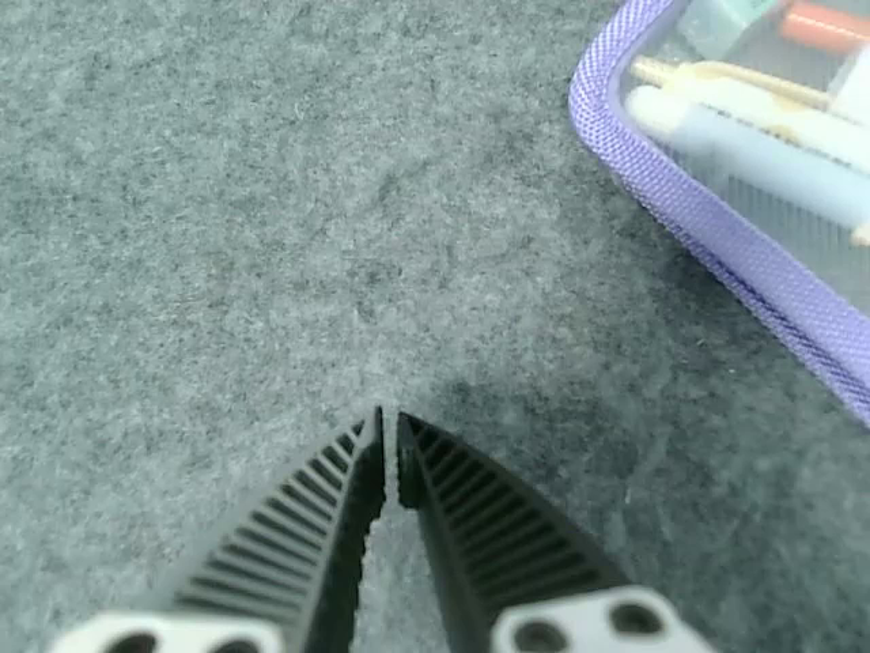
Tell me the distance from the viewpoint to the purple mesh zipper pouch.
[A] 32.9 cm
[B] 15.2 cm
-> B
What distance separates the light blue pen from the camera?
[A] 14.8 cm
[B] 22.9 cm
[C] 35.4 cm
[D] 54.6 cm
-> A
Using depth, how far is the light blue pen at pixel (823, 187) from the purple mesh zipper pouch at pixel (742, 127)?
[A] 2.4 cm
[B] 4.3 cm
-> A
